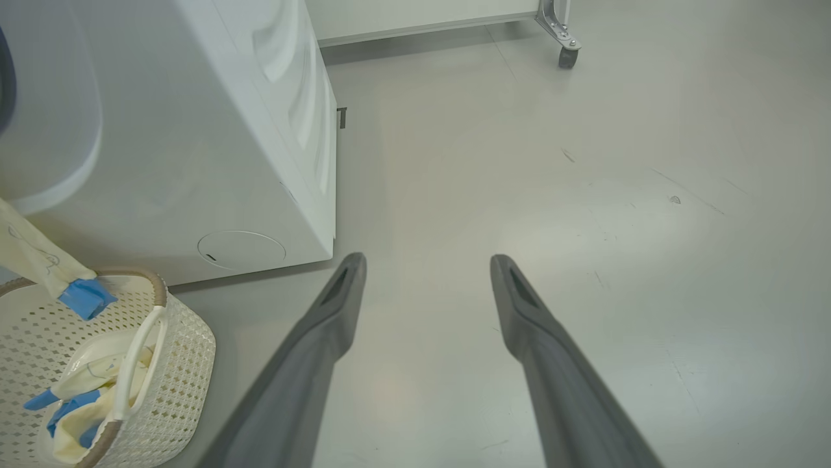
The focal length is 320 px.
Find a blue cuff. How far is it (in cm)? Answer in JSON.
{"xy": [85, 298], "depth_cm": 32.5}
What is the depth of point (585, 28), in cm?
82.0
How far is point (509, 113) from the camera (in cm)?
64.1
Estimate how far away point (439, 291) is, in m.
0.433
